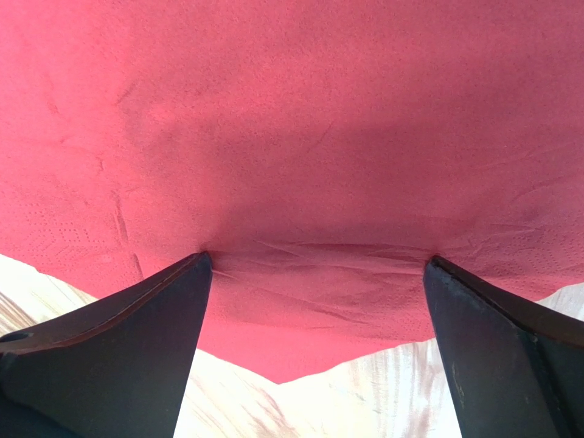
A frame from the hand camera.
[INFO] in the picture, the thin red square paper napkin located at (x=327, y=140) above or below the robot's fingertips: above
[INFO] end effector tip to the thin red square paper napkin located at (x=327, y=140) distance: 54 mm
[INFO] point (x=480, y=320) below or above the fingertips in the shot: below
